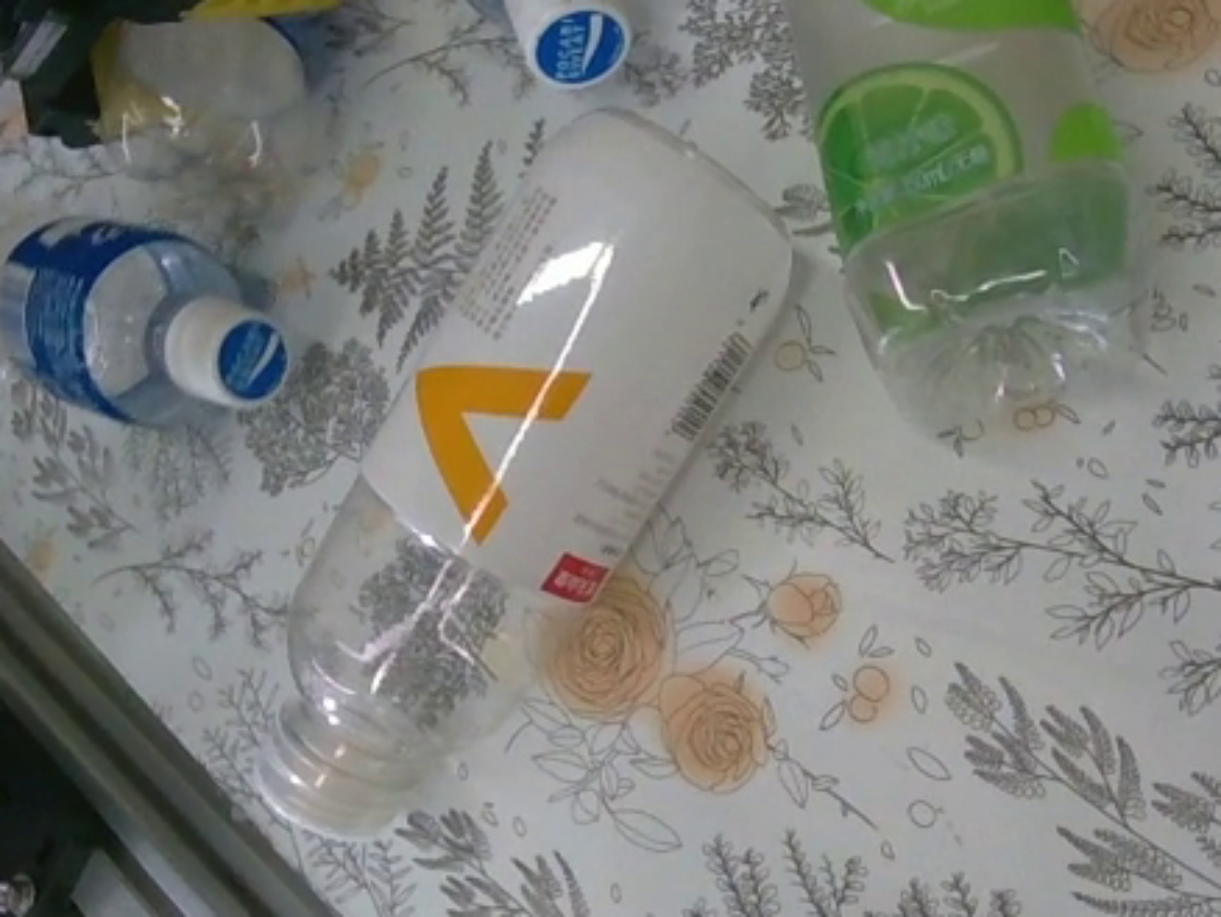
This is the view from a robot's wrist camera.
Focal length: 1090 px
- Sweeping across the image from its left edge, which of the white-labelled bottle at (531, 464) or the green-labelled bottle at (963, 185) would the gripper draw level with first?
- the white-labelled bottle
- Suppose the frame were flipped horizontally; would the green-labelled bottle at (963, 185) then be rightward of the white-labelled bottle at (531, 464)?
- no
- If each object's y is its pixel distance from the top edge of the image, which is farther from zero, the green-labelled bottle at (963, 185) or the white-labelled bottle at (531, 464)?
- the white-labelled bottle
